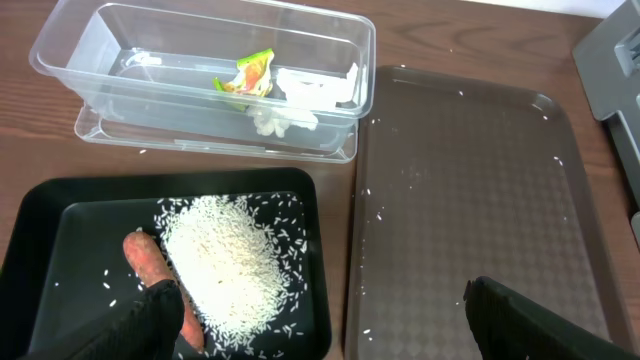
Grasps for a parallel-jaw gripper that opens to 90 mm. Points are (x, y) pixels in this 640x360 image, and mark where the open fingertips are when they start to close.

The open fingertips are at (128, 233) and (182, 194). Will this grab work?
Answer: No

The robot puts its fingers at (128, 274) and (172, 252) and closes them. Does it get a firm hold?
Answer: Yes

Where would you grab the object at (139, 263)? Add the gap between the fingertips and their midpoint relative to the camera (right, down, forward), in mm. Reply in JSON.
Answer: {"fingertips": [[123, 272], [172, 245]], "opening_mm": 49, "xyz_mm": [-170, 77, 317]}

